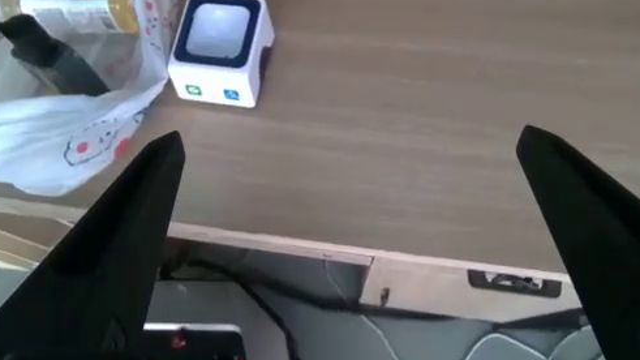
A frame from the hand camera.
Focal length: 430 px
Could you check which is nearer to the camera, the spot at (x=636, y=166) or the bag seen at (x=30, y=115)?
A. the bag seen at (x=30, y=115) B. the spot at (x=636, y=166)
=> A
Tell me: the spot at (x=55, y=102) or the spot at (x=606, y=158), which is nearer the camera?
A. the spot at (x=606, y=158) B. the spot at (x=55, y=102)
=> B
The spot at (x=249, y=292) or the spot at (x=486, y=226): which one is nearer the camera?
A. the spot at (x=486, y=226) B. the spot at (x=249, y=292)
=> A
